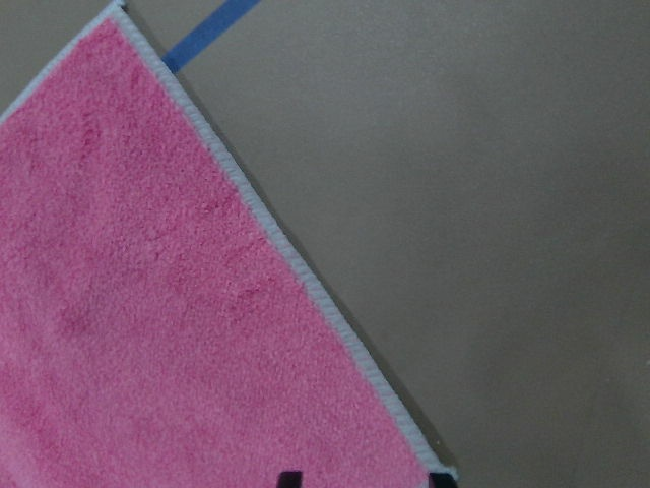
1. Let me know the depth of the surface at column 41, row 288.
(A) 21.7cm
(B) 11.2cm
A
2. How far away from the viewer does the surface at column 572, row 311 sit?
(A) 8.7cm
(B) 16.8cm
B
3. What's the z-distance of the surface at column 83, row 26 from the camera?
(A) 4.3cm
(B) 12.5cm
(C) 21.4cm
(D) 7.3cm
C
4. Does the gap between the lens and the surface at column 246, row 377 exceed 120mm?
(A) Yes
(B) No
A
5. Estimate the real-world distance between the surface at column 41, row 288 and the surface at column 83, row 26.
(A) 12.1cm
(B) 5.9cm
A
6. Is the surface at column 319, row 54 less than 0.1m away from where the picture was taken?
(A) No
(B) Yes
A
